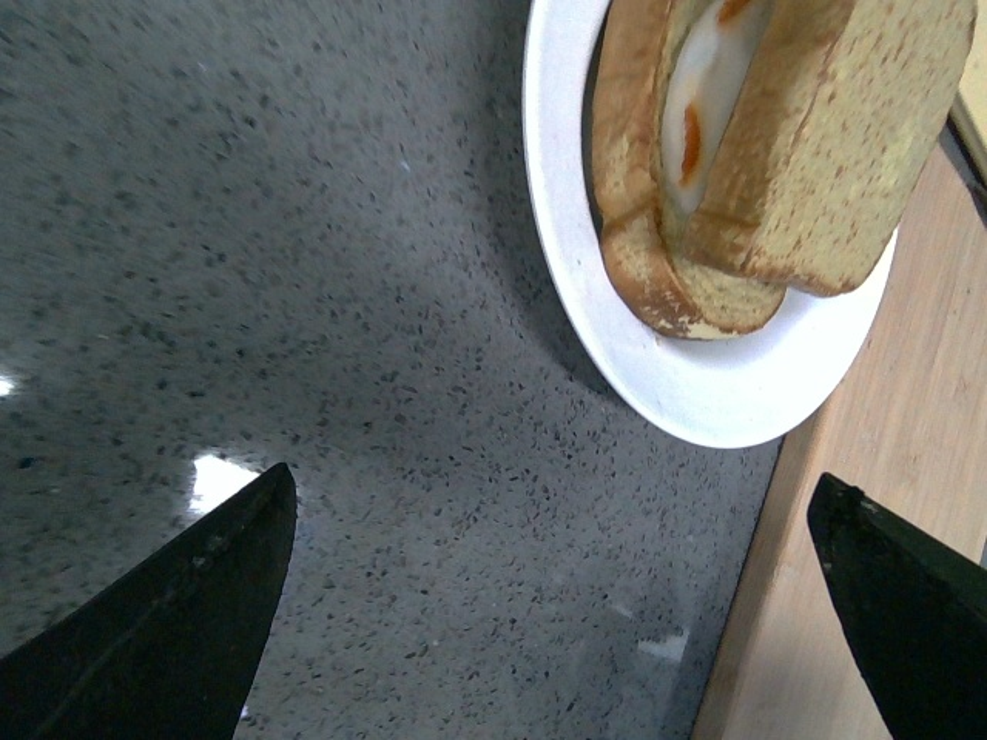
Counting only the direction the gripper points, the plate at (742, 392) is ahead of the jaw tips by 11 centimeters.
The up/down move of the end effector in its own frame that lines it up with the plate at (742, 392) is 5 centimeters down.
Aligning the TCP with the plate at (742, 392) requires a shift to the right.
